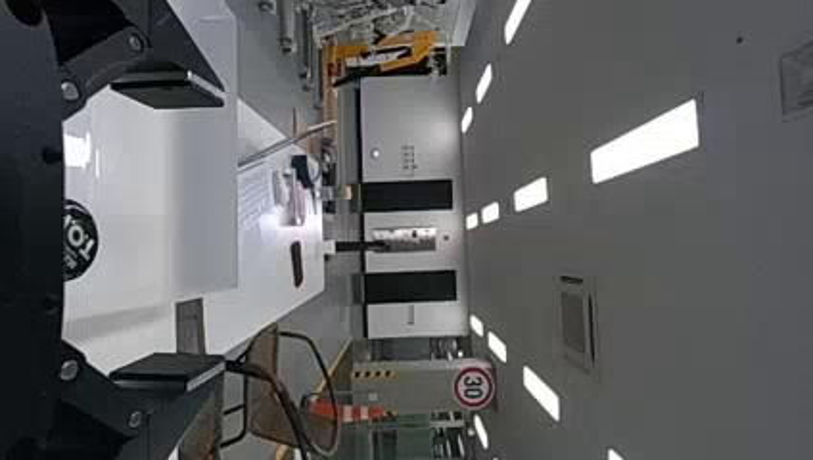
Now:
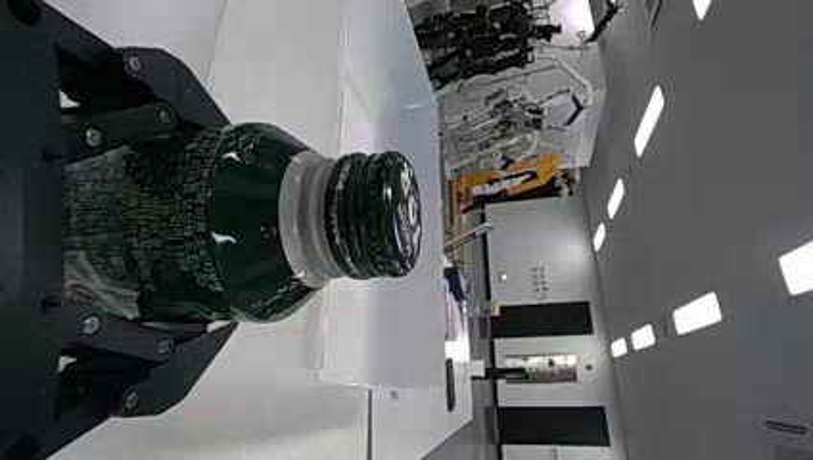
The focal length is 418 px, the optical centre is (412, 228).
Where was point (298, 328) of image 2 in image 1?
hidden
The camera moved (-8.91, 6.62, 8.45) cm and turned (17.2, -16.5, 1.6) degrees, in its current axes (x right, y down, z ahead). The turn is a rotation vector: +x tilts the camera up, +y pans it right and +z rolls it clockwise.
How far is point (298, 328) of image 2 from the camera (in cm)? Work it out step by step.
In image 1: hidden, so can't triangulate
Depth by eye ≈ 31.1 cm
